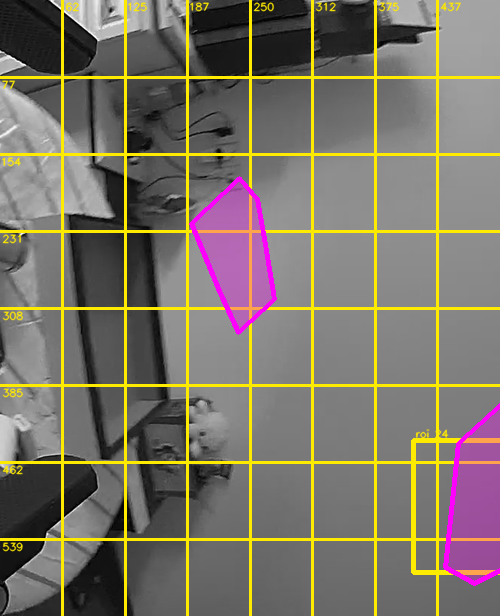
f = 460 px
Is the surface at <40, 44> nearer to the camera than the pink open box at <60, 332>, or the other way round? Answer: surface at <40, 44>
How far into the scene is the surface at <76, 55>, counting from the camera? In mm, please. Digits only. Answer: 90
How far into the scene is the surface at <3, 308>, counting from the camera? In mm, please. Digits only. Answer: 404
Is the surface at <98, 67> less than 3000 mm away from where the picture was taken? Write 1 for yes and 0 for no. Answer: 1
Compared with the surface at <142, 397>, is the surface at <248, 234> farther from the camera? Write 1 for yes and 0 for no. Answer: 1
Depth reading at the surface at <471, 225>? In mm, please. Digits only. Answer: 1502
